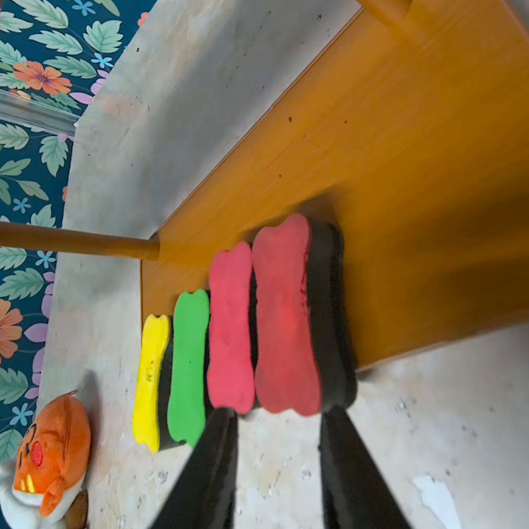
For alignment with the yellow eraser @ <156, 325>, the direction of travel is left.
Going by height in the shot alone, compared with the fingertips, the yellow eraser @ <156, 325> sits higher.
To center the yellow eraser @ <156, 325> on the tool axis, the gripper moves 7.2 cm to the left and 7.7 cm down.
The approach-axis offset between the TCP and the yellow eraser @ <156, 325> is 11.9 cm.
